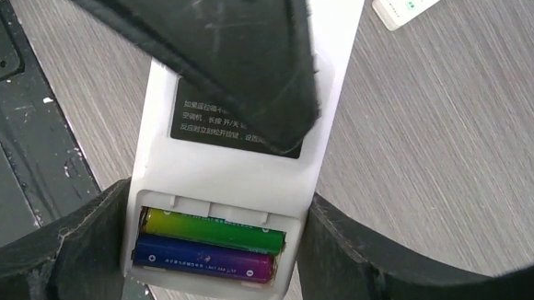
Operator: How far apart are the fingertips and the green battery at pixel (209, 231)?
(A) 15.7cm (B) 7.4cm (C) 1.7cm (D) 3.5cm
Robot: D
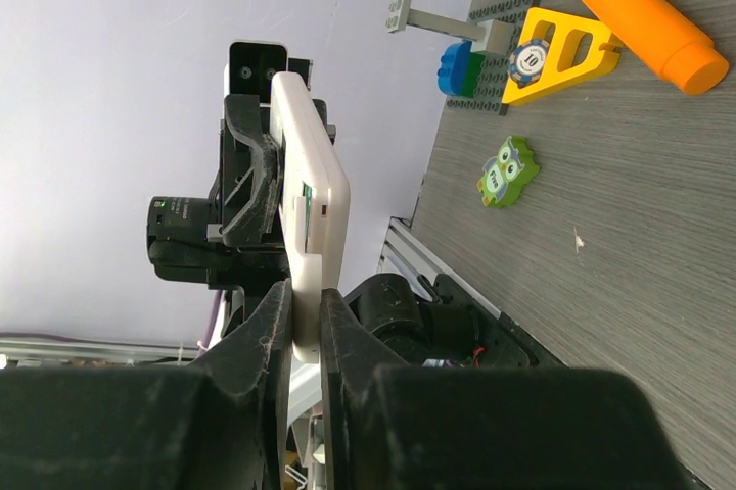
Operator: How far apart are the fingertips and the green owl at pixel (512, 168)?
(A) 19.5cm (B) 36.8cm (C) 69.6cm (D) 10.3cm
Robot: B
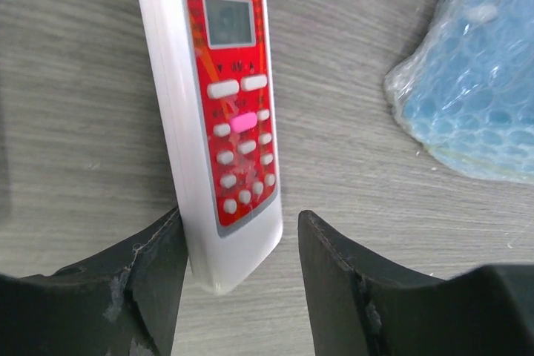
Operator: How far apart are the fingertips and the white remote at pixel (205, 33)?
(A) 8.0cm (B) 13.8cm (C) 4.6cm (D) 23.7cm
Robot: A
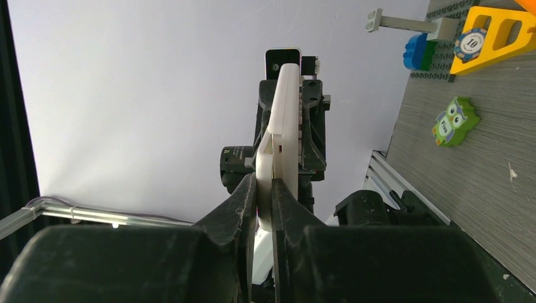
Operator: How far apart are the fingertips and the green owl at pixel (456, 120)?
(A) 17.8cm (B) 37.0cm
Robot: B
